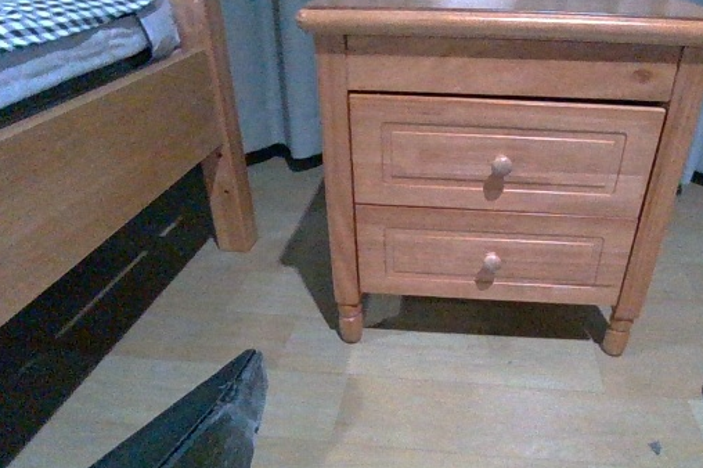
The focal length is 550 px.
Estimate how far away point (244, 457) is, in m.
0.092
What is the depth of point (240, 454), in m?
0.090
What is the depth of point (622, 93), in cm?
61.4
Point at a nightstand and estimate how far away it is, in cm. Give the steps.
Location: (509, 129)
Edges: (324, 154), (681, 171)
Size in the image = sqrt((681 - 324)^2 + (171 - 154)^2) = 357 px
Real size ≈ 42.6 cm
Depth = focal length * real size / size in the image = 550 * 42.6 / 357 = 65.6 cm
